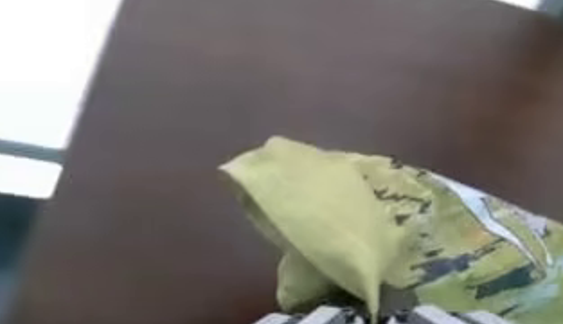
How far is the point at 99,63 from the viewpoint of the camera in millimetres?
405

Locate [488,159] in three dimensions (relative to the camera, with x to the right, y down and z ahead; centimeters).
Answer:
(15.6, -0.2, 43.0)

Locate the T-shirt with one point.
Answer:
[526, 274]

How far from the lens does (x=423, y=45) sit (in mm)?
499

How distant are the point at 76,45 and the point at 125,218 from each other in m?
0.569

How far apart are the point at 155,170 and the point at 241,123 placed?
6.9 centimetres

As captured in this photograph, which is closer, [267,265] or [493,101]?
[267,265]

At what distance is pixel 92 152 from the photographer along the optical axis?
1.179 ft

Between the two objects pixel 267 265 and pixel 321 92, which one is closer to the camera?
pixel 267 265

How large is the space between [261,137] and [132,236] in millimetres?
110

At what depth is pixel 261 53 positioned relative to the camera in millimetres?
449

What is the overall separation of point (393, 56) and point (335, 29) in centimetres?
5.3

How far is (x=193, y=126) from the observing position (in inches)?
15.35

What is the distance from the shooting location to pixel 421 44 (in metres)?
0.500

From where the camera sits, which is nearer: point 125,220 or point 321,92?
point 125,220

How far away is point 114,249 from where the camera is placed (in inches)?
12.72

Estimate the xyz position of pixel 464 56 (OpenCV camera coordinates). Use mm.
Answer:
(161, -92, 501)

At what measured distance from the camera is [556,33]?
1.828 ft
